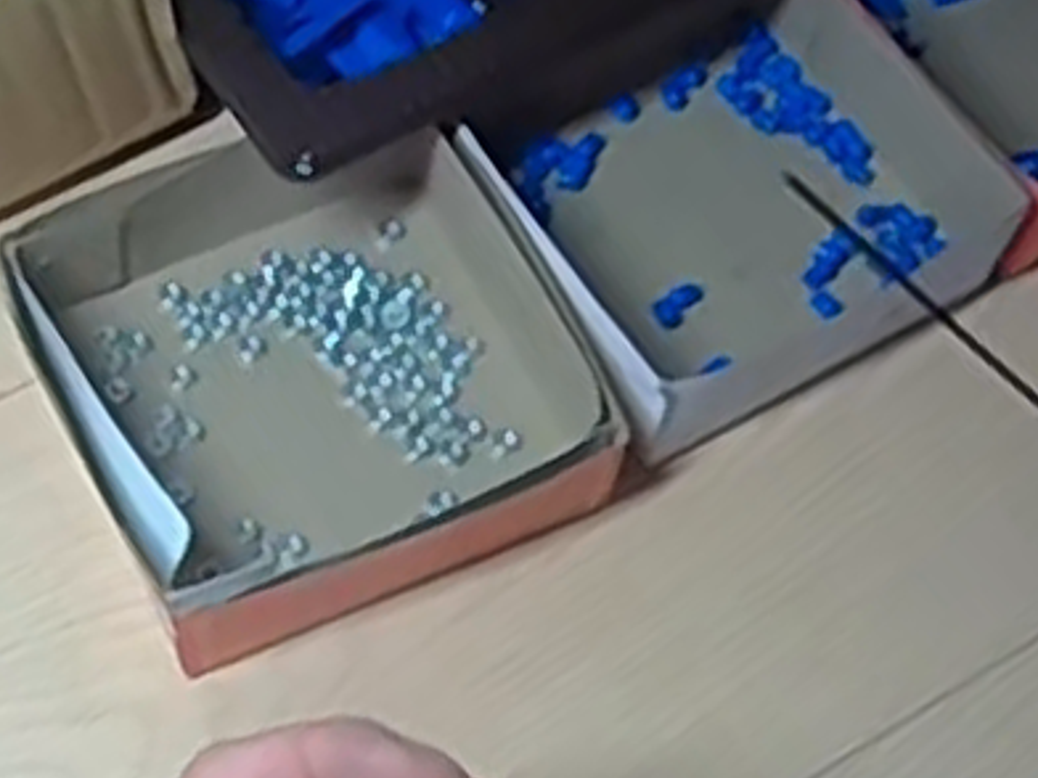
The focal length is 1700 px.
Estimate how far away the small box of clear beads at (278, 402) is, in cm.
43.5
